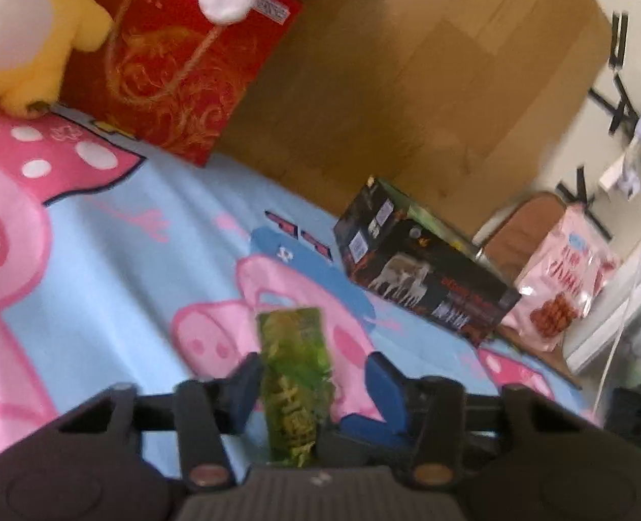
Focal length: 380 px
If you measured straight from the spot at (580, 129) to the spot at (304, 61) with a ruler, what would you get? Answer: Close to 45.2 cm.
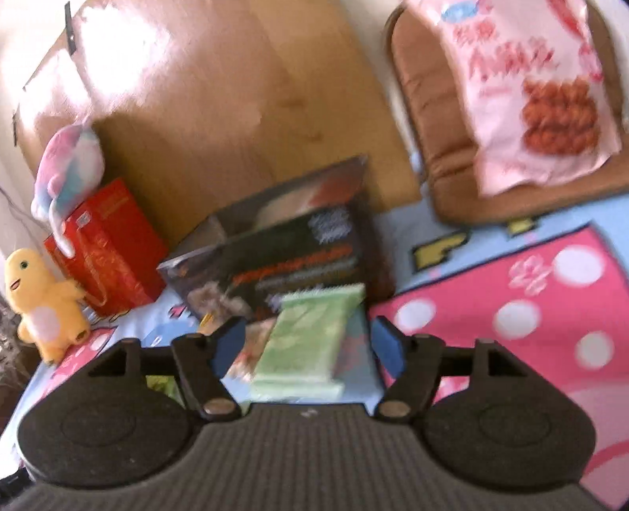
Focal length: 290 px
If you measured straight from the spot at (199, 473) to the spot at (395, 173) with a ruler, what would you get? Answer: Close to 36.8 cm.
